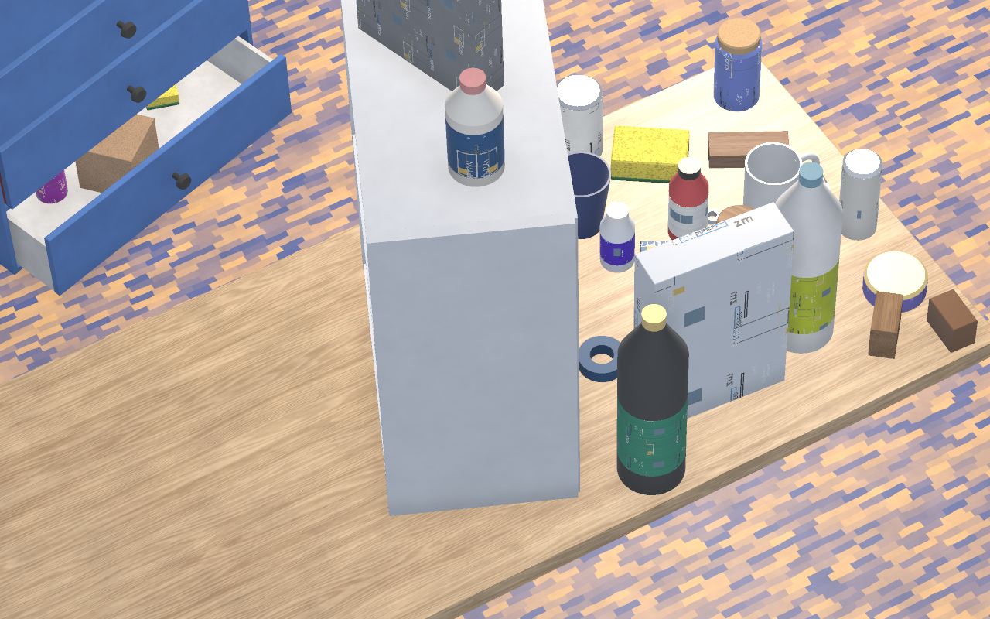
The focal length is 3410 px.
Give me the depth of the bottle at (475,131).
3.89m

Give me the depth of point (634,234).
4.53m

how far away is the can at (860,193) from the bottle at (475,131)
0.81m

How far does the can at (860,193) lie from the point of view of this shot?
4.51m

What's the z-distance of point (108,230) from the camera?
5.50m

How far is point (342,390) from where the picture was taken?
4.45m

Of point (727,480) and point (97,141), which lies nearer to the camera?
point (727,480)

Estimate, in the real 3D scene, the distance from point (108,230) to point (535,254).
1.69m

